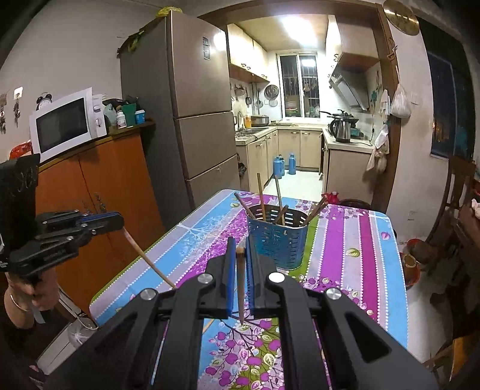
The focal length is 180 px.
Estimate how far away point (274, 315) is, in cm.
6.7
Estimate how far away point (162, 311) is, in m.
0.061
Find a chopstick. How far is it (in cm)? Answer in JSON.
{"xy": [250, 214], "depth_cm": 43.3}
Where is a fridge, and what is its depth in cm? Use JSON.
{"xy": [175, 70], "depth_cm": 74.7}
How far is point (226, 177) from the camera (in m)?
1.354
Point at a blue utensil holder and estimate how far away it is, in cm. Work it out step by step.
Location: (280, 243)
Edges: (248, 231), (305, 242)
Size in the image = √((305 − 248)² + (242 − 231)²) = 58 px
Real size ≈ 13.7 cm
Distance from the camera = focal length × real size ÷ size in the image = 180 × 13.7 ÷ 58 = 42.5 cm
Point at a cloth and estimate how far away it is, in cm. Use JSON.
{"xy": [350, 253], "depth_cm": 44.6}
